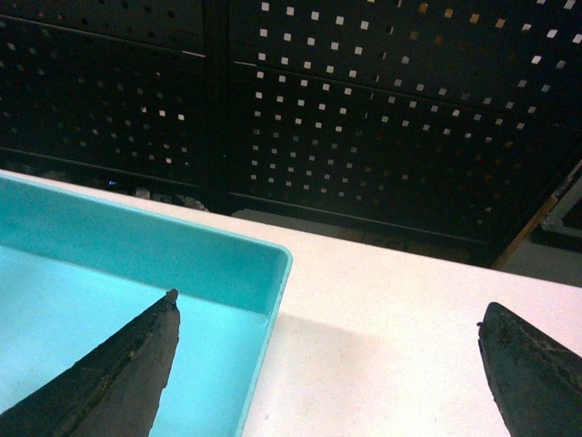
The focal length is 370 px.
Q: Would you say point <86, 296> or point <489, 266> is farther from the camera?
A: point <489, 266>
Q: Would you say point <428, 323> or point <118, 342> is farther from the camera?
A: point <428, 323>
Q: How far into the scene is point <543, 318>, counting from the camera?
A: 41.0 centimetres
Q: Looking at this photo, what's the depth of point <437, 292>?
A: 41.5 centimetres
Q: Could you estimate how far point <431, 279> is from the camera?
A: 42.7 centimetres
